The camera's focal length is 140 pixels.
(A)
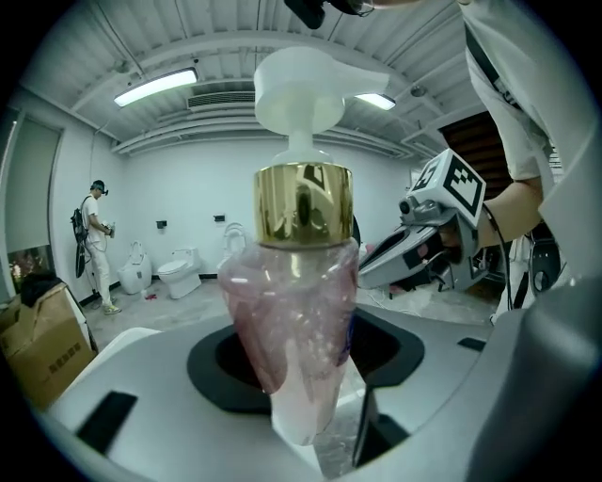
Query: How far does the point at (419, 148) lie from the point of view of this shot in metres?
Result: about 2.29 meters
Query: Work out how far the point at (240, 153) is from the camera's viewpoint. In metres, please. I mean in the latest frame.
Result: about 2.09 meters
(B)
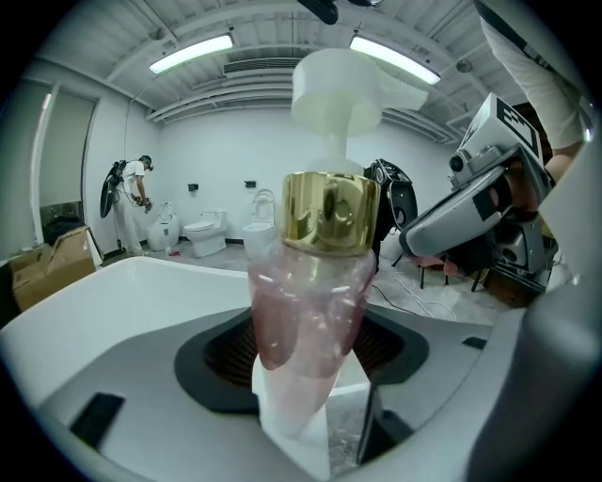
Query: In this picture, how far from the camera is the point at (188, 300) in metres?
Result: about 0.38 meters
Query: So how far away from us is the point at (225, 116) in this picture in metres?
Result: about 1.85 meters
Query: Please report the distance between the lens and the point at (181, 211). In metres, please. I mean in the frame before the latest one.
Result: about 1.98 meters
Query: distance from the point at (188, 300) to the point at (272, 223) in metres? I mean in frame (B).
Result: about 1.78 meters
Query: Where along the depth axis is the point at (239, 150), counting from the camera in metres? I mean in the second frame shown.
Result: about 2.04 meters
